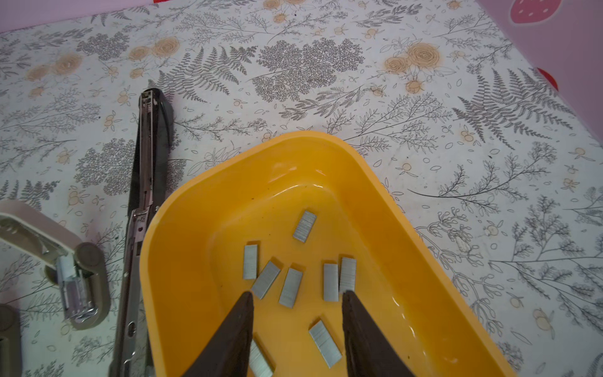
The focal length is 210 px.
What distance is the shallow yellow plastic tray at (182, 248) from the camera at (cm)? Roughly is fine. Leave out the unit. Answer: 16
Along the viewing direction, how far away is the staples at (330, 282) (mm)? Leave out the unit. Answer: 176
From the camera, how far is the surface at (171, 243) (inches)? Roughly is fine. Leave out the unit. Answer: 6
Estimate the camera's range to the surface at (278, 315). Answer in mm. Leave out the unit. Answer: 173
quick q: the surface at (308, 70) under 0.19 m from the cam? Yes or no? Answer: No.
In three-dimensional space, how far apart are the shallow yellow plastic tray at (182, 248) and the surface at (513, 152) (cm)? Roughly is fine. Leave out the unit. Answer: 33
